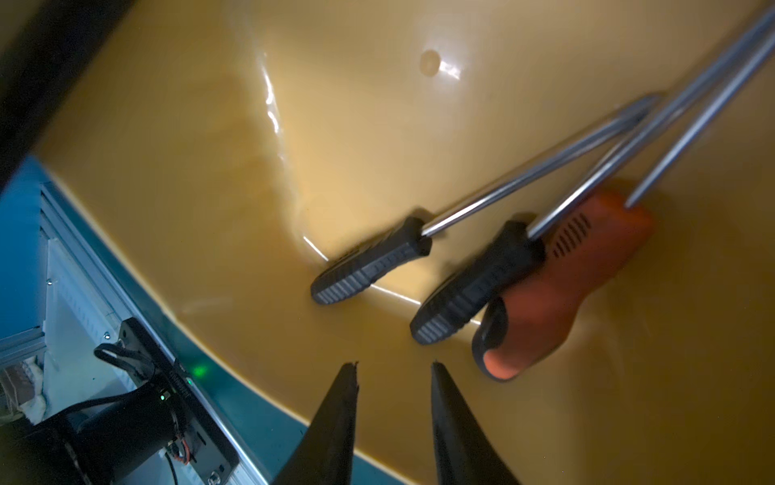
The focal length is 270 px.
Input: Is the claim 'the orange handle at (563, 278) is not on the left side of the photo' correct?
a. yes b. no
Output: a. yes
Input: If someone pokes the left side of the black handle at (380, 255) from the camera's perspective, does it slide farther or closer with respect to the orange handle at (563, 278)?
a. farther b. closer
Output: b. closer
